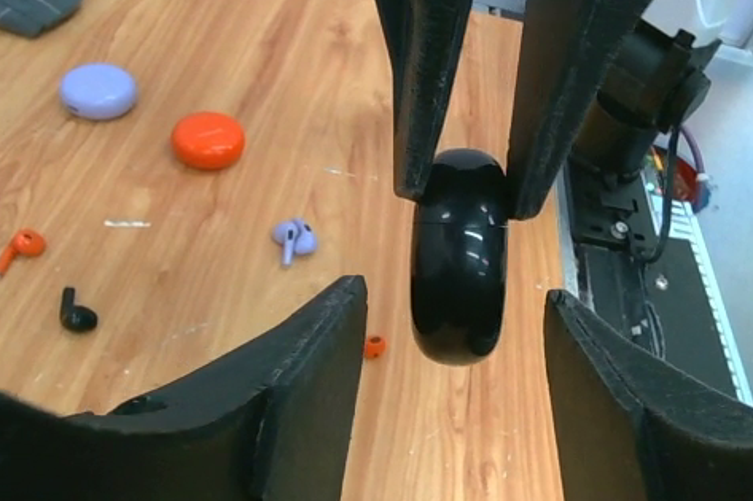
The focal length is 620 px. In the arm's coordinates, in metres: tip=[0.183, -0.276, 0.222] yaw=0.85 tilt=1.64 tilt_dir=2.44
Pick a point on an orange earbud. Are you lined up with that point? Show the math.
Orange earbud: at (27, 242)
Going straight down, the gripper lands at: (450, 294)
Error right in the picture ≈ -0.213 m
Error up in the picture ≈ 0.140 m
Picture right, in the arm's axes = (cos(yaw), sin(yaw)) = (cos(0.85), sin(0.85)) = (0.660, 0.751)
Picture up, in the arm's axes = (-sin(yaw), cos(yaw)) = (-0.751, 0.660)
Move = error right · picture right + error up · picture up = -0.213 · (0.660, 0.751) + 0.140 · (-0.751, 0.660) = (-0.246, -0.068) m
Target = tip + move = (0.183, -0.276) + (-0.246, -0.068) = (-0.063, -0.344) m
Distance to move = √((-0.246)² + (-0.068)²) = 0.255 m
Lined up (within 0.02 m)? 0.255 ≥ 0.02, so no
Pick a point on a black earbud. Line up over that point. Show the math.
Black earbud: at (78, 318)
Going straight down, the gripper lands at: (450, 294)
Error right in the picture ≈ -0.168 m
Error up in the picture ≈ 0.097 m, after correcting for the viewing angle (in raw pixels, the point is below the landing spot)
Picture right, in the arm's axes = (cos(yaw), sin(yaw)) = (cos(0.85), sin(0.85)) = (0.660, 0.751)
Picture up, in the arm's axes = (-sin(yaw), cos(yaw)) = (-0.751, 0.660)
Move = error right · picture right + error up · picture up = -0.168 · (0.660, 0.751) + 0.097 · (-0.751, 0.660) = (-0.184, -0.062) m
Target = tip + move = (0.183, -0.276) + (-0.184, -0.062) = (-0.001, -0.338) m
Distance to move = √((-0.184)² + (-0.062)²) = 0.194 m
Lined up before the move (within 0.02 m)? 0.194 ≥ 0.02, so no
